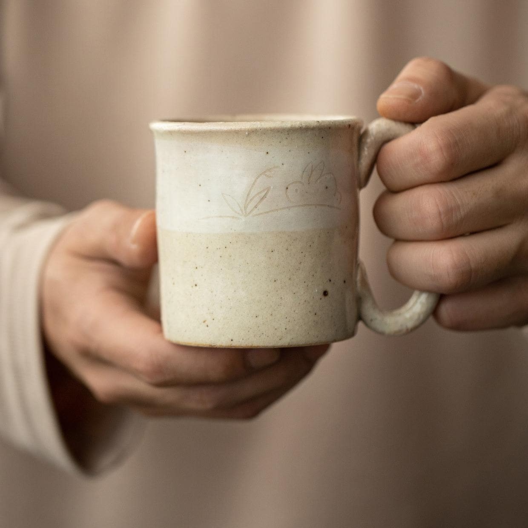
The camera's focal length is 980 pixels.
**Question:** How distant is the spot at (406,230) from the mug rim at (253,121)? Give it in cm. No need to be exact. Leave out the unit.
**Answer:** 8

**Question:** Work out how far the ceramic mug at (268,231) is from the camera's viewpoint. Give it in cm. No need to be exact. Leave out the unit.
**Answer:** 38

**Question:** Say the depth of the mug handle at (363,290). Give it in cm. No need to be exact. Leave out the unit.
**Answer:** 42

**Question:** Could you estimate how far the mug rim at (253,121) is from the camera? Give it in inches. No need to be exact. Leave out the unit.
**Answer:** 16

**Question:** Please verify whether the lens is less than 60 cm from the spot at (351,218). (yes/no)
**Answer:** yes

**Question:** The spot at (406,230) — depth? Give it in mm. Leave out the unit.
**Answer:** 423

